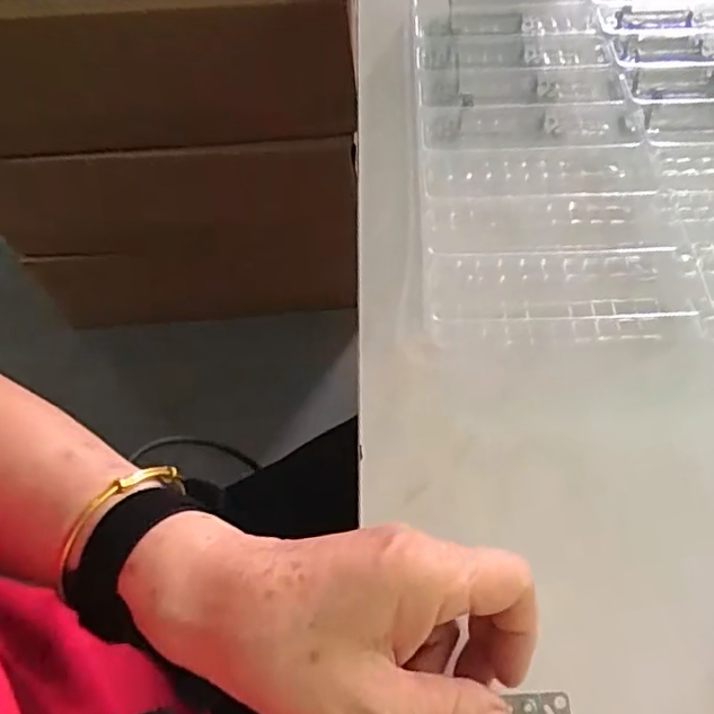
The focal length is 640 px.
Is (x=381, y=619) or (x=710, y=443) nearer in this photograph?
(x=381, y=619)

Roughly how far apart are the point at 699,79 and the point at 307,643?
0.543m

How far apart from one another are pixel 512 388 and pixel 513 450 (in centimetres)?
4.0

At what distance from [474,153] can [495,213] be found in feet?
0.178

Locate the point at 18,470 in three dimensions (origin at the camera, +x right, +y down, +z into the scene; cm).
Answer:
(-14.4, 4.8, 30.3)

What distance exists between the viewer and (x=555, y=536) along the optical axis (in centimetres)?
33.2

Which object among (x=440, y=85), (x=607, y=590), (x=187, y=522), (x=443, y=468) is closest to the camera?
(x=187, y=522)

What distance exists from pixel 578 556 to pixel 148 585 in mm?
203

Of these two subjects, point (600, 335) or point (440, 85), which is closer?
point (600, 335)

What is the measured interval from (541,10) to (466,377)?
0.401 metres

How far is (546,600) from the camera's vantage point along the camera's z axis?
31.5 centimetres

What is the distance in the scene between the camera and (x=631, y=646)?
0.987 feet

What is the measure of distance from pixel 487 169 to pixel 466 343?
0.513 feet

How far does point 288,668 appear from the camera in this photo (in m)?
0.235

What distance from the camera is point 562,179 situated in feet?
1.537

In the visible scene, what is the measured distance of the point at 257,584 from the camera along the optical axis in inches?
9.65

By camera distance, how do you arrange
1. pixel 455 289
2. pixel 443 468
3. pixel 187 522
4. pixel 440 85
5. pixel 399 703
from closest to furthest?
pixel 399 703
pixel 187 522
pixel 443 468
pixel 455 289
pixel 440 85

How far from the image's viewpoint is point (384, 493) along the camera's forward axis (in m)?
0.348

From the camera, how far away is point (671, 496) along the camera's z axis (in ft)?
1.090

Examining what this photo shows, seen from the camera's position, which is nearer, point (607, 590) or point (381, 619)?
point (381, 619)

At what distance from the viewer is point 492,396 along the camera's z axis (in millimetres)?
377

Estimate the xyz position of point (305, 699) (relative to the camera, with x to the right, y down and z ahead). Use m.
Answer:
(-0.016, 0.120, 0.238)

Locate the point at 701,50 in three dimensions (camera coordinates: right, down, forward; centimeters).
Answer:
(30.8, -27.5, 52.2)
